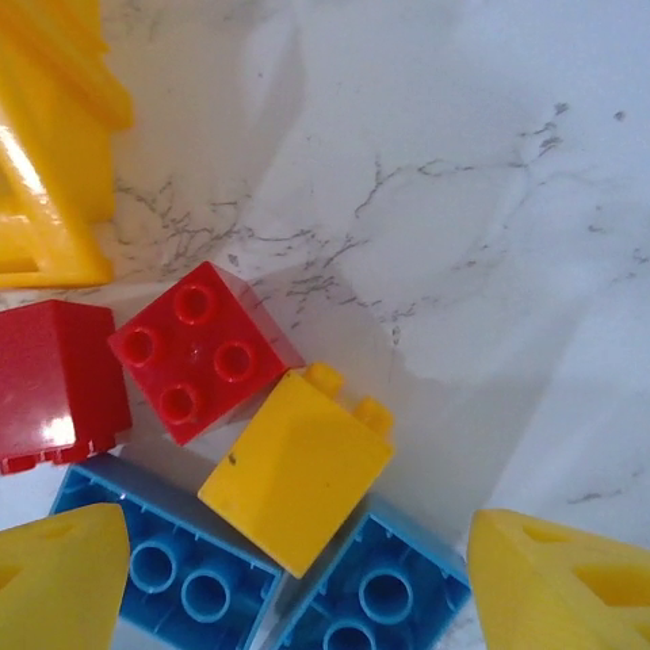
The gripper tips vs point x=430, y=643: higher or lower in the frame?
higher
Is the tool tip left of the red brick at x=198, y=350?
no
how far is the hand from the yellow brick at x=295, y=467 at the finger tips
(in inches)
approximately 1.3 inches
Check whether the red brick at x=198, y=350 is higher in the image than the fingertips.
yes
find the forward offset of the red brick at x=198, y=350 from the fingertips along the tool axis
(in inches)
approximately 1.6 inches
